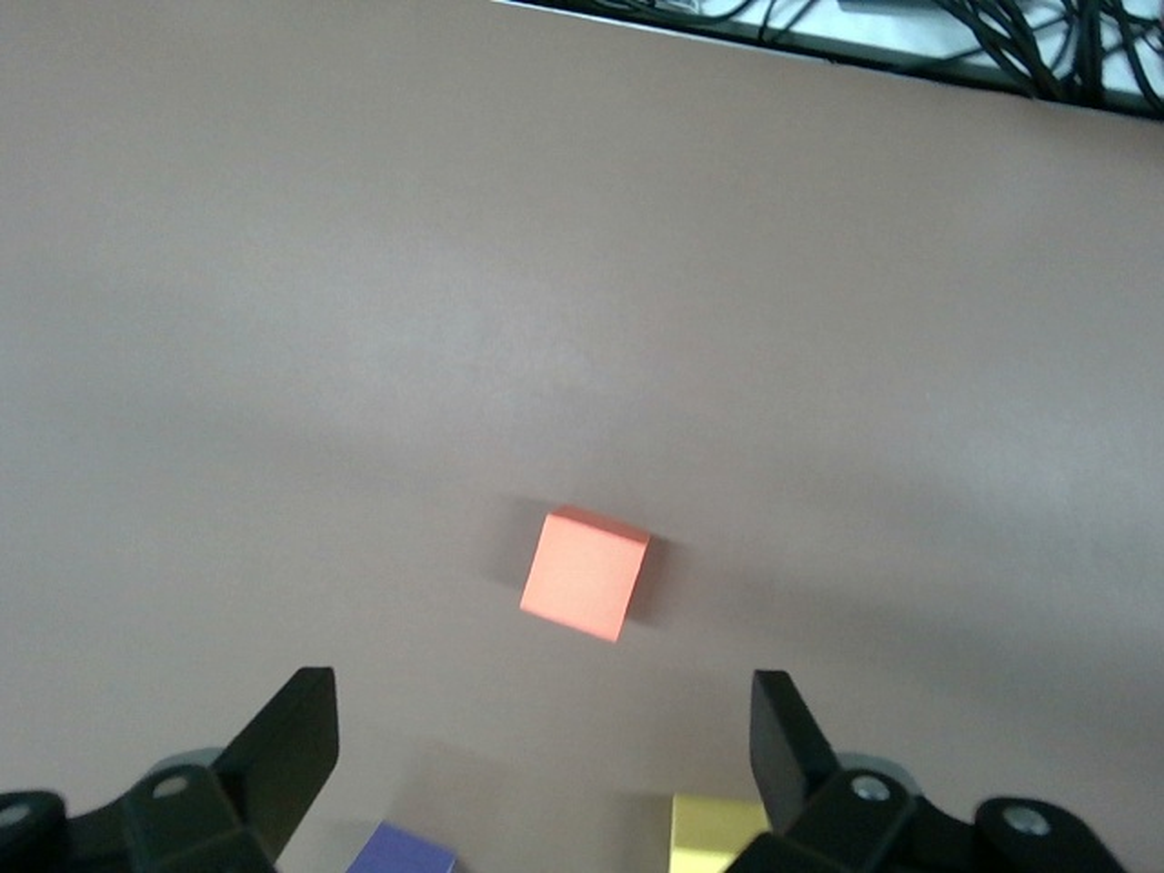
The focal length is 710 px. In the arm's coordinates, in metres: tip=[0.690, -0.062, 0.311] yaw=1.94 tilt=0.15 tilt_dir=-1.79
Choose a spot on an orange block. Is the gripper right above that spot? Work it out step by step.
Orange block: pixel (588, 559)
Going straight down, the gripper lands at: (627, 546)
Offset right in the image: about -0.023 m
Offset up in the image: about -0.007 m
Image right, in the arm's axes = (cos(yaw), sin(yaw)) = (cos(1.94), sin(1.94)) = (-0.361, 0.933)
Image up, in the arm's axes = (-sin(yaw), cos(yaw)) = (-0.933, -0.361)
Move = offset right * image right + offset up * image up = -0.023 * (-0.361, 0.933) + (-0.007) * (-0.933, -0.361) = (0.015, -0.019) m
New position = tip + move = (0.690, -0.062) + (0.015, -0.019) = (0.705, -0.081) m
Length of the move = sqrt(0.015^2 + (-0.019)^2) = 0.024 m
Lined up (within 0.02 m)? 0.024 >= 0.02, so no
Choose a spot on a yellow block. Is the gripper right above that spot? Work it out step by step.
Yellow block: pixel (713, 828)
Going straight down, the gripper lands at: (627, 546)
Offset right in the image: about 0.049 m
Offset up in the image: about -0.184 m
Image right, in the arm's axes = (cos(yaw), sin(yaw)) = (cos(1.94), sin(1.94)) = (-0.361, 0.933)
Image up, in the arm's axes = (-sin(yaw), cos(yaw)) = (-0.933, -0.361)
Move = offset right * image right + offset up * image up = 0.049 * (-0.361, 0.933) + (-0.184) * (-0.933, -0.361) = (0.154, 0.112) m
New position = tip + move = (0.690, -0.062) + (0.154, 0.112) = (0.844, 0.050) m
Length of the move = sqrt(0.154^2 + 0.112^2) = 0.190 m
Lined up (within 0.02 m)? 0.190 >= 0.02, so no
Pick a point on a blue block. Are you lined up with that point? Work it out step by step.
Blue block: pixel (393, 844)
Going straight down, the gripper lands at: (627, 546)
Offset right in the image: about -0.172 m
Offset up in the image: about -0.218 m
Image right, in the arm's axes = (cos(yaw), sin(yaw)) = (cos(1.94), sin(1.94)) = (-0.361, 0.933)
Image up, in the arm's axes = (-sin(yaw), cos(yaw)) = (-0.933, -0.361)
Move = offset right * image right + offset up * image up = -0.172 * (-0.361, 0.933) + (-0.218) * (-0.933, -0.361) = (0.265, -0.082) m
New position = tip + move = (0.690, -0.062) + (0.265, -0.082) = (0.955, -0.144) m
Length of the move = sqrt(0.265^2 + (-0.082)^2) = 0.277 m
Lined up (within 0.02 m)? 0.277 >= 0.02, so no
